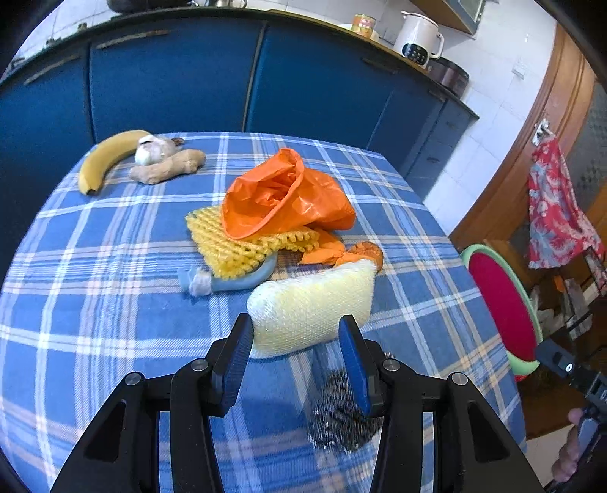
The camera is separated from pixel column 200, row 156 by 23.7 centimetres.
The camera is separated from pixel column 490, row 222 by 98.3 centimetres.
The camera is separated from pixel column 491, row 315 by 21.0 centimetres.
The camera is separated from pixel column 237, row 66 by 37.2 centimetres.
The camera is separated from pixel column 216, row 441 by 9.6 centimetres.
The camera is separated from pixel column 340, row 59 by 44.3 centimetres.
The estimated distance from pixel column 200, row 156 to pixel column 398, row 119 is 79.0 centimetres.
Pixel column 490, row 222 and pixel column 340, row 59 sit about 116.0 centimetres from each other.
